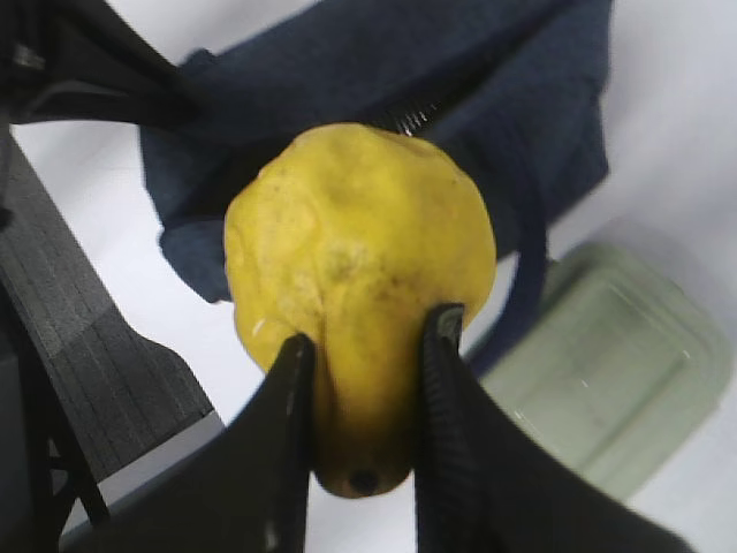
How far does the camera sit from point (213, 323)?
0.437 m

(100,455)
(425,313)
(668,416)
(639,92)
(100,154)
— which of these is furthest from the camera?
(100,455)

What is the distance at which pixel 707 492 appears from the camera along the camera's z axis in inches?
13.10

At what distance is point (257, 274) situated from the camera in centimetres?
12.0

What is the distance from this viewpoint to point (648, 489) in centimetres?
34.2

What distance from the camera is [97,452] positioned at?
1348mm

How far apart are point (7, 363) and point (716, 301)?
50.6cm

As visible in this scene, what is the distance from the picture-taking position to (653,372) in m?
0.299

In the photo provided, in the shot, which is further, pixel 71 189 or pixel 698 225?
pixel 71 189

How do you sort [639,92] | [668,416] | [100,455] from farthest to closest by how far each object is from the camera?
[100,455]
[639,92]
[668,416]

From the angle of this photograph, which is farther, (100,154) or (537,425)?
(100,154)

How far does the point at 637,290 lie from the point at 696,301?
73 mm

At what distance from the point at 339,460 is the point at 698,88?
370 millimetres

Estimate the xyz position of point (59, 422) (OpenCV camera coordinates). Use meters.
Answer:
(-0.264, 0.141, 0.483)

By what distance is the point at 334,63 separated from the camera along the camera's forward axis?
10.91 inches

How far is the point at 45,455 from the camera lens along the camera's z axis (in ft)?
1.546

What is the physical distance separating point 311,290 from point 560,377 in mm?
239

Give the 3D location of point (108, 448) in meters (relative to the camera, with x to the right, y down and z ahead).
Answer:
(-0.617, 0.455, 1.341)

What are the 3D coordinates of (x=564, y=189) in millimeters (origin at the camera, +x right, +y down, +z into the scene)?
(123, -42, 360)

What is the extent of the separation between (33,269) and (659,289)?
5.032 ft

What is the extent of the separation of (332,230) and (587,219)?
308 millimetres

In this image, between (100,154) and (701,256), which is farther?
(100,154)

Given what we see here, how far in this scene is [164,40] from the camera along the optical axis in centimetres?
49.8
